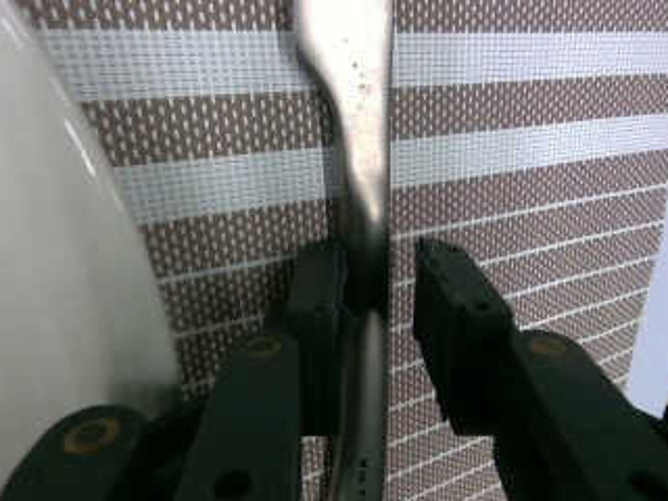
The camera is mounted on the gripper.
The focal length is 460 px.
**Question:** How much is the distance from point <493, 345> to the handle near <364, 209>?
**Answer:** About 32 millimetres, straight-line.

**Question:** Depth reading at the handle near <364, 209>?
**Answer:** Roughly 84 millimetres.

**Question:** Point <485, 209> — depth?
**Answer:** The camera is 121 millimetres from point <485, 209>.

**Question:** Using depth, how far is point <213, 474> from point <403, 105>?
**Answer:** Around 83 millimetres.

